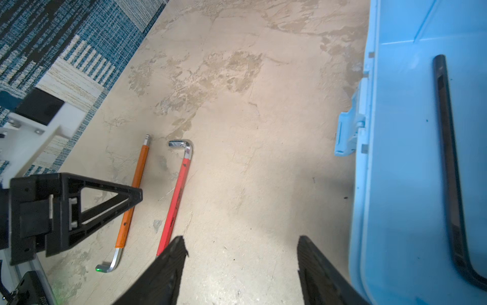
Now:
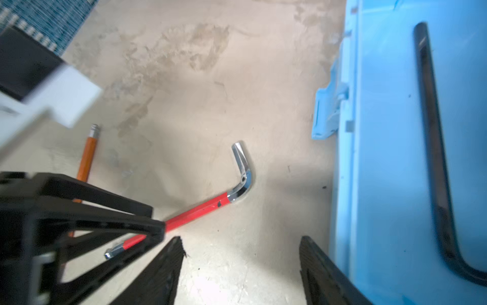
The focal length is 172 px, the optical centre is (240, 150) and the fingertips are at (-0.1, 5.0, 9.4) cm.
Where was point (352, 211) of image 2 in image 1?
[364, 218]
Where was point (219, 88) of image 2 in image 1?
[252, 108]
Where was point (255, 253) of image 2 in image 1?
[282, 250]
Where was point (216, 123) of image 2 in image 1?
[249, 137]
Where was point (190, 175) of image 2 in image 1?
[226, 180]
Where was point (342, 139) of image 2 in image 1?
[358, 158]
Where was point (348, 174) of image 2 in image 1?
[362, 187]
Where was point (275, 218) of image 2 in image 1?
[301, 221]
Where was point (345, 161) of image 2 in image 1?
[360, 176]
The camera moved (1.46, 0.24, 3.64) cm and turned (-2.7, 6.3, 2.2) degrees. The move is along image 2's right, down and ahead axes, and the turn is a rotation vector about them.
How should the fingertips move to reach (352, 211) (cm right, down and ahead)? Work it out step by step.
In image 1: (364, 218)
Lens distortion: small
Without the rotation = (364, 218) rotated by (2.7, -6.3, -2.2) degrees = (338, 201)
Shift in x = 338 - 352 = -14 px
Pixels from centre = 338 - 240 = 98 px
Depth = (focal length * move right - pixels from centre * move ahead) / shift = (172 * 1.46 - 98 * 3.64) / (-14) = (251.12 - 356.72) / (-14) = -105.6 / (-14) = 7.5 cm
Right of the camera ~ 4.9 cm
Down from the camera ~ 2.5 cm
From the fingertips = (right, down, depth) - fingertips = (4.9, 2.5, 7.5) - (-0.1, 5.0, 9.4) = (5.0, -2.5, -1.9) cm
Between the fingers? no
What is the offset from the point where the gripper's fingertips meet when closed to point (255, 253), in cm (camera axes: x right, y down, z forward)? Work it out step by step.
In image 1: (282, 250)
Lens distortion: small
Without the rotation = (282, 250) rotated by (2.7, -6.3, -2.2) degrees = (265, 236)
Shift in y = 236 - 253 = -17 px
Pixels from centre = 236 - 150 = 86 px
Depth = (focal length * move down - pixels from centre * move ahead) / shift = (172 * 0.24 - 86 * 3.64) / (-17) = (41.28 - 313.04) / (-17) = -271.76 / (-17) = 16.0 cm
Right of the camera ~ 1.3 cm
Down from the camera ~ 9.0 cm
From the fingertips = (right, down, depth) - fingertips = (1.3, 9.0, 16.0) - (-0.1, 5.0, 9.4) = (1.4, 4.0, 6.6) cm
Between the fingers? no
